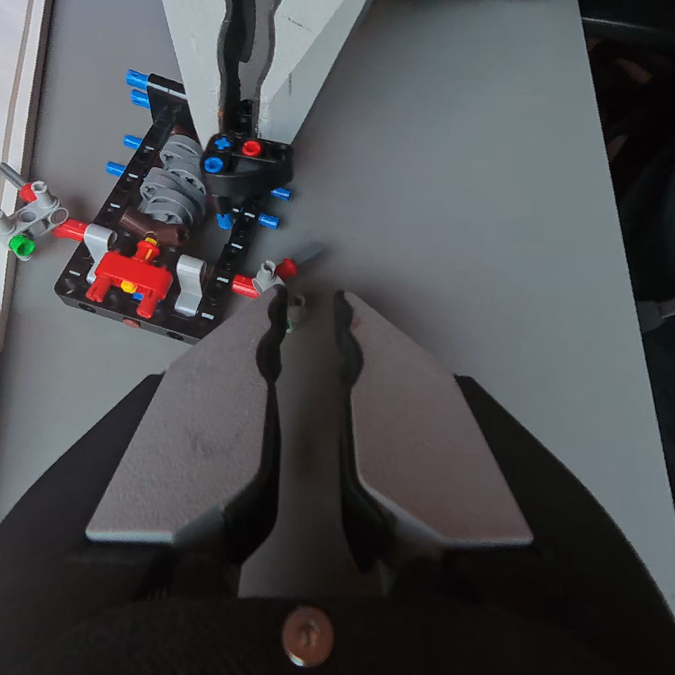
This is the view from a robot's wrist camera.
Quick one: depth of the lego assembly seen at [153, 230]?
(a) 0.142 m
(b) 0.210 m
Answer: (a) 0.142 m
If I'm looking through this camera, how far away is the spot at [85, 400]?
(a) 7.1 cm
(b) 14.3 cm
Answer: (b) 14.3 cm
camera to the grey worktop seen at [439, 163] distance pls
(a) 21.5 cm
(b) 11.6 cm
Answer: (a) 21.5 cm
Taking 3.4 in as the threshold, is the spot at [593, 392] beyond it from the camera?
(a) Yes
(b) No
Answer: (a) Yes
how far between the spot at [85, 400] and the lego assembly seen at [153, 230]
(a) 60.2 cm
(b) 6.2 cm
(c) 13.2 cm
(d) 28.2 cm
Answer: (b) 6.2 cm
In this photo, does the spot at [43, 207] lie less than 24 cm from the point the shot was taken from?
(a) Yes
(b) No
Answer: (a) Yes
